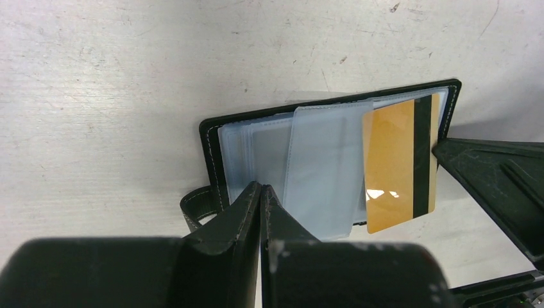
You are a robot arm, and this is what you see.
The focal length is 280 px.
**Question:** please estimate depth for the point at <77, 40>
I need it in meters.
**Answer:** ~0.106 m

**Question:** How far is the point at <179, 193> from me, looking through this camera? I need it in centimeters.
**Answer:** ~15.8 cm

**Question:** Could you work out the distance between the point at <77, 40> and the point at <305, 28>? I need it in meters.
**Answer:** ~0.095 m

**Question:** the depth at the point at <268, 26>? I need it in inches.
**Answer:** ~4.9 in

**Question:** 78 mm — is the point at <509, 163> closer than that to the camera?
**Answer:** no

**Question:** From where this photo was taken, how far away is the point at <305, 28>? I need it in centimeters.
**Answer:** ~12.8 cm

